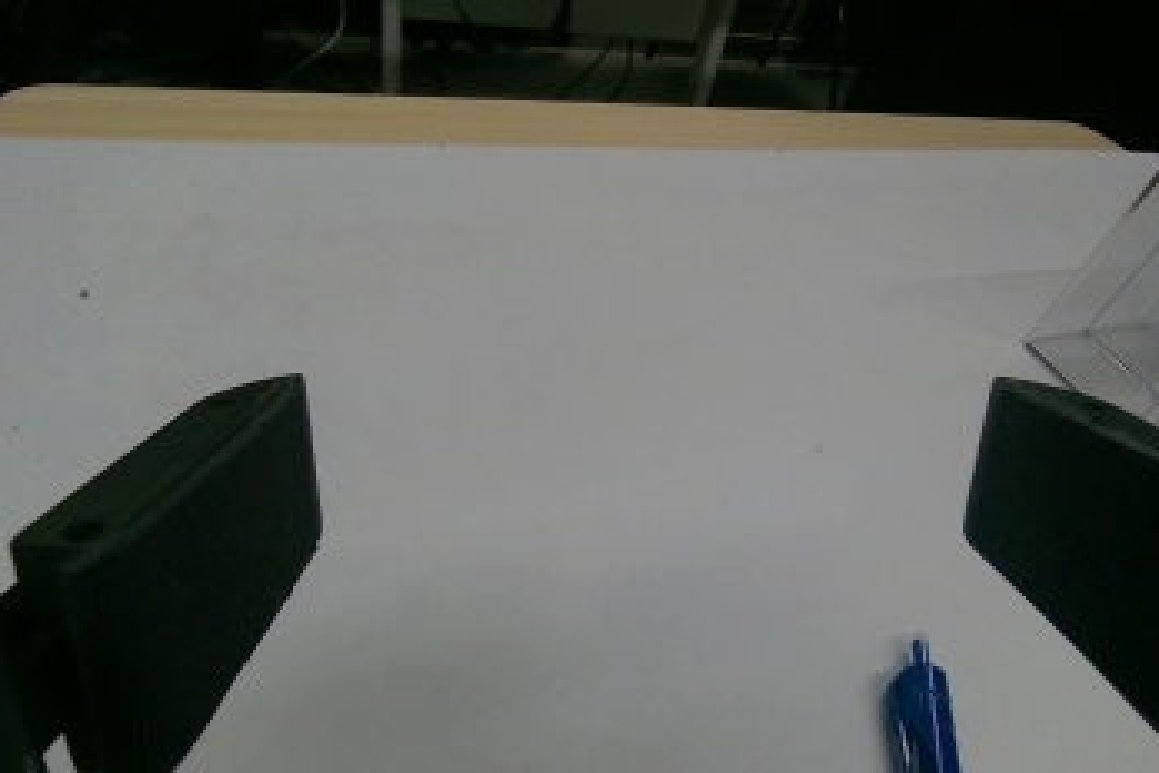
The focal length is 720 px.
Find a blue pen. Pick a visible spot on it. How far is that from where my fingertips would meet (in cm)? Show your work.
Where the fingertips would meet: pixel (661, 441), depth ≈ 11.2 cm
Blue pen: pixel (917, 691), depth ≈ 18.9 cm
Ahead = object depth − fingertip depth = 18.9 − 11.2 = 7.7 cm
Right of the fingertips ≈ 7.5 cm
Down from the fingertips ≈ 7.1 cm
Distance = √(ahead² + right² + down²) = √(7.7² + 7.5² + 7.1²) = 12.9 cm
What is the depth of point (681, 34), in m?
1.58
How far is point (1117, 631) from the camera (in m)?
0.08
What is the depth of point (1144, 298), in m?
0.29
